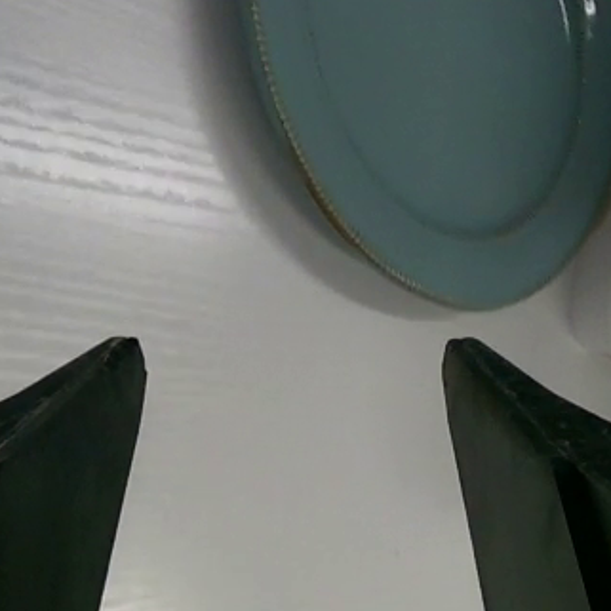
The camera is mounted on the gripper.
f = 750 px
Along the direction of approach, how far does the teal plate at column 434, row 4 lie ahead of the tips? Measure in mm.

approx. 180 mm

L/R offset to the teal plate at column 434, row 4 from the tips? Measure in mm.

right 51 mm

